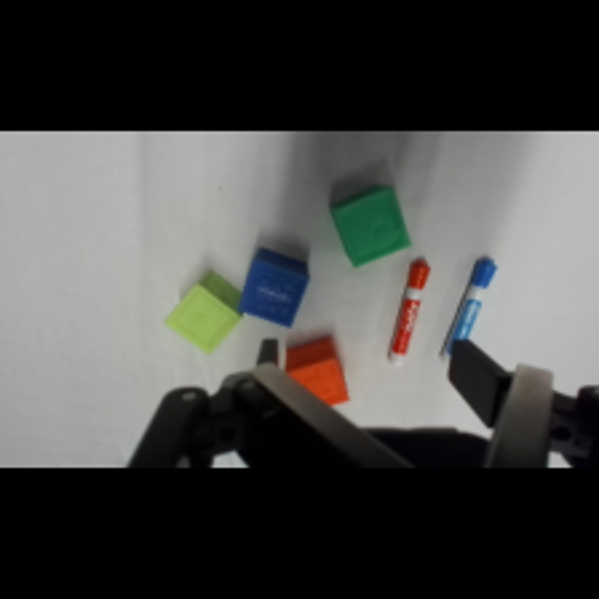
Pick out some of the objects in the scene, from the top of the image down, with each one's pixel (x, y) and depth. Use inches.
green block: [370, 225]; 11.6 in
blue marker: [485, 271]; 13.7 in
blue block: [276, 284]; 12.2 in
lime green block: [207, 314]; 12.6 in
red marker: [399, 348]; 14.8 in
orange block: [316, 367]; 13.5 in

